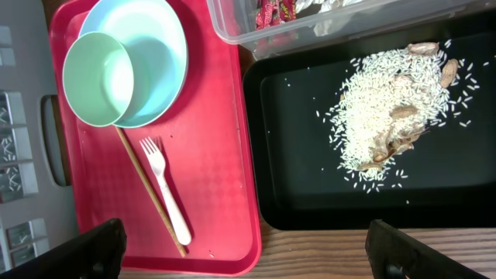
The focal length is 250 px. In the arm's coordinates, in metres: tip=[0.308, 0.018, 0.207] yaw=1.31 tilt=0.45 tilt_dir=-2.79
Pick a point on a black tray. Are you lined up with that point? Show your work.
Black tray: at (308, 201)
Going straight down, the gripper lands at: (294, 157)
Gap right in the picture ≈ 0.018 m
Gap up in the picture ≈ -0.051 m
Picture right, in the arm's axes = (cos(yaw), sin(yaw)) = (cos(1.31), sin(1.31)) = (0.258, 0.966)
Picture up, in the arm's axes = (-sin(yaw), cos(yaw)) = (-0.966, 0.258)
Move = gap right × picture right + gap up × picture up = 0.018 × (0.258, 0.966) + (-0.051) × (-0.966, 0.258) = (0.054, 0.004) m
Target = tip + move = (0.308, 0.018) + (0.054, 0.004) = (0.362, 0.022) m
Length of the move = √(0.054² + 0.004²) = 0.054 m
Lined up (within 0.02 m)? 0.054 ≥ 0.02, so no
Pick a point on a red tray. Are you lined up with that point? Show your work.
Red tray: at (202, 131)
Going straight down, the gripper lands at: (294, 157)
Gap right in the picture ≈ -0.120 m
Gap up in the picture ≈ 0.030 m
Picture right, in the arm's axes = (cos(yaw), sin(yaw)) = (cos(1.31), sin(1.31)) = (0.258, 0.966)
Picture up, in the arm's axes = (-sin(yaw), cos(yaw)) = (-0.966, 0.258)
Move = gap right × picture right + gap up × picture up = -0.120 × (0.258, 0.966) + 0.030 × (-0.966, 0.258) = (-0.060, -0.108) m
Target = tip + move = (0.308, 0.018) + (-0.060, -0.108) = (0.248, -0.090) m
Length of the move = √((-0.060)² + (-0.108)²) = 0.124 m
Lined up (within 0.02 m)? 0.124 ≥ 0.02, so no
